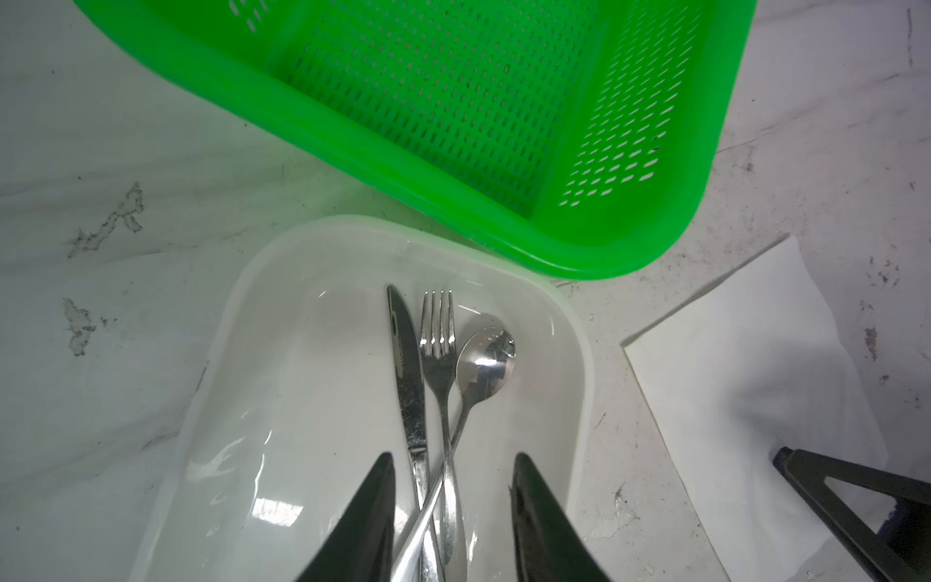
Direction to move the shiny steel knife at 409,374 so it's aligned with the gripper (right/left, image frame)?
right
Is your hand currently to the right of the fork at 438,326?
yes
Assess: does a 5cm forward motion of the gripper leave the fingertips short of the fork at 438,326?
yes
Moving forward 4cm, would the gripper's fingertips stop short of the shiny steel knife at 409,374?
yes
